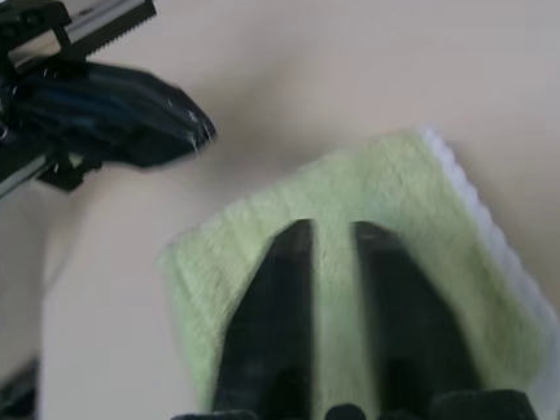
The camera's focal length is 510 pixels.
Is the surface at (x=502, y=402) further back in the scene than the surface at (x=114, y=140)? nope
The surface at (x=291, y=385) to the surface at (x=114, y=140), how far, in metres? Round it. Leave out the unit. 0.14
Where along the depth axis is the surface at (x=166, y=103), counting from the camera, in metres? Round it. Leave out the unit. 0.19
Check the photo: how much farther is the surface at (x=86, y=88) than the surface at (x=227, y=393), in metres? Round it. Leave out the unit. 0.10
